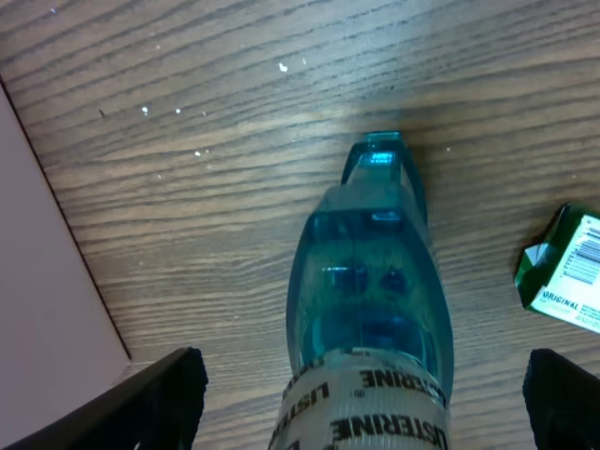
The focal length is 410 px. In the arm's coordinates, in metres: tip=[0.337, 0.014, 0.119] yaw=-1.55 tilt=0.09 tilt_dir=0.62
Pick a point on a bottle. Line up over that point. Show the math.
Bottle: at (366, 394)
Spot straight below the gripper: (373, 206)
Offset right in the picture ≈ 0.002 m
Offset up in the picture ≈ 0.017 m (as if seen from straight overhead; perspective puts the point's pixel below the landing spot)
Picture right, in the arm's axes = (cos(yaw), sin(yaw)) = (cos(-1.55), sin(-1.55)) = (0.021, -1.000)
Picture up, in the arm's axes = (-sin(yaw), cos(yaw)) = (1.000, 0.021)
Move = offset right × picture right + offset up × picture up = 0.002 × (0.021, -1.000) + 0.017 × (1.000, 0.021) = (0.017, -0.002) m
Goal = tip + move = (0.337, 0.014) + (0.017, -0.002) = (0.354, 0.012) m
Length of the move = √(0.017² + (-0.002)²) = 0.017 m
Already lined up (within 0.02 m)? 0.017 < 0.02, so yes
